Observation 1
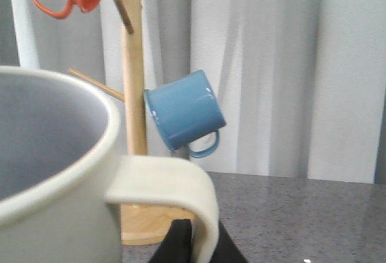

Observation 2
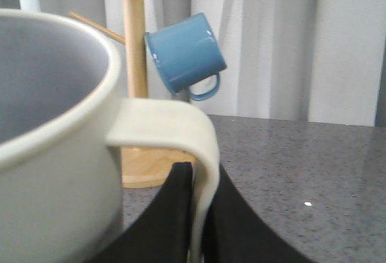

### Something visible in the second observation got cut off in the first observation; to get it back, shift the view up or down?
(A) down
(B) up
A

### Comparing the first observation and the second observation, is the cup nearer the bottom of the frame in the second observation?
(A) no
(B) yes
A

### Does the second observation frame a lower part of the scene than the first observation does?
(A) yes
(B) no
A

